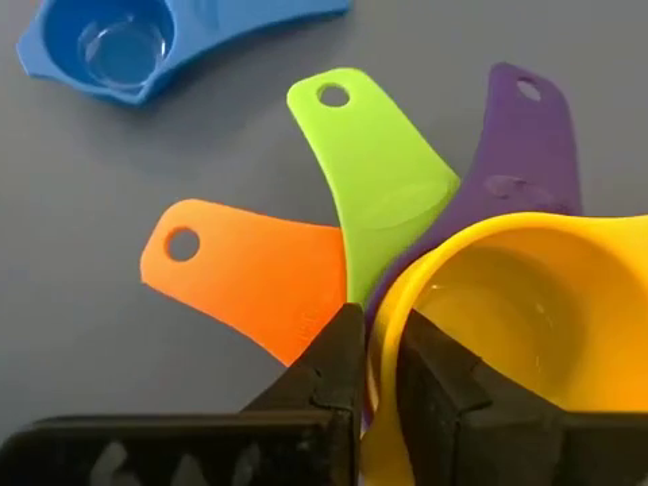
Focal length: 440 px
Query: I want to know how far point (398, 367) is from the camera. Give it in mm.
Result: 84 millimeters
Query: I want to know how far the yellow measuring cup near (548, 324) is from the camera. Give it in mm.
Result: 121 millimeters
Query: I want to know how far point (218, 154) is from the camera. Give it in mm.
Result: 182 millimeters
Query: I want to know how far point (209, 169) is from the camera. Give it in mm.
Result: 181 millimeters
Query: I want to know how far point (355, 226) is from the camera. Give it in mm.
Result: 114 millimeters
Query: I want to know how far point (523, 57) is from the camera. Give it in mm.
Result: 193 millimeters
